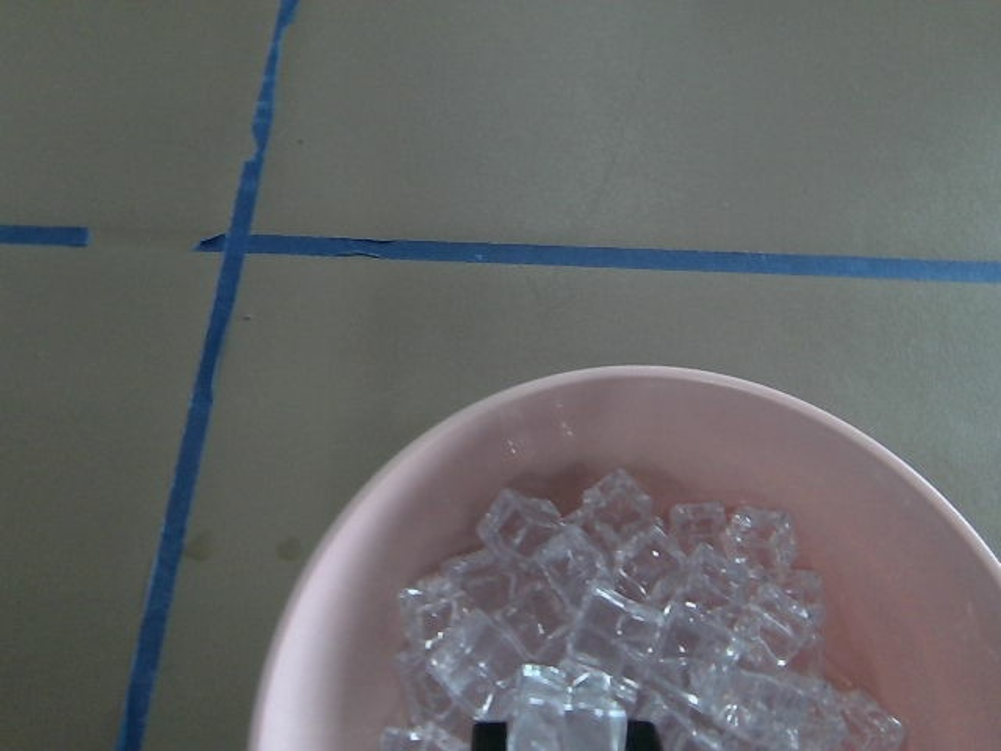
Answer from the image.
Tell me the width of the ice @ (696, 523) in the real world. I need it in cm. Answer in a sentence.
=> Side to side, the width of the ice @ (696, 523) is about 1.3cm.
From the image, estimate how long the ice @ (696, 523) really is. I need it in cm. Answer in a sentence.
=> Based on the photo, the length of the ice @ (696, 523) is estimated at 1.8cm.
